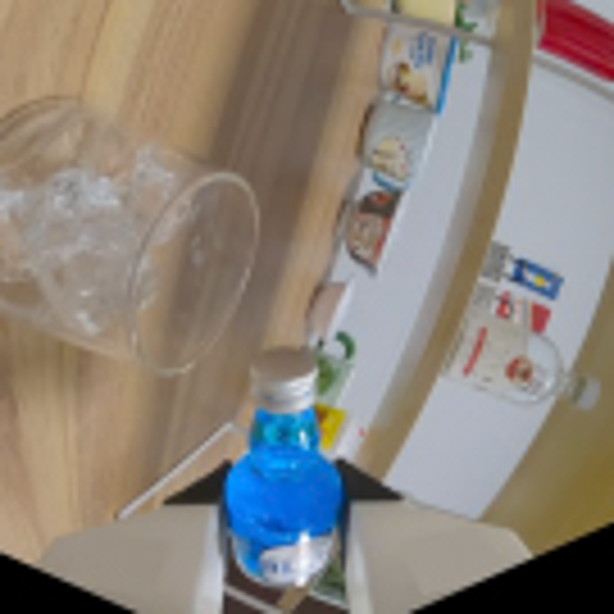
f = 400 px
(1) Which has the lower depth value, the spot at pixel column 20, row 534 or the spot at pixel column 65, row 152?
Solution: The spot at pixel column 65, row 152.
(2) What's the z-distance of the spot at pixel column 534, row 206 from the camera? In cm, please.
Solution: 171 cm.
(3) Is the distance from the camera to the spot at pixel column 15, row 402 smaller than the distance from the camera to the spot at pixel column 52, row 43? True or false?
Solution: False.
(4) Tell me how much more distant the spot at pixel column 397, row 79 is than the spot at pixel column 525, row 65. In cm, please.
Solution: 37 cm.
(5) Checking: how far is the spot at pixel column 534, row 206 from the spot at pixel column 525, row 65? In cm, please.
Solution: 194 cm.
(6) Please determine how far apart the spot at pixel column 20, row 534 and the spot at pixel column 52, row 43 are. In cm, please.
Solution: 25 cm.
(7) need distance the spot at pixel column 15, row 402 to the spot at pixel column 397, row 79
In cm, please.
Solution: 58 cm.
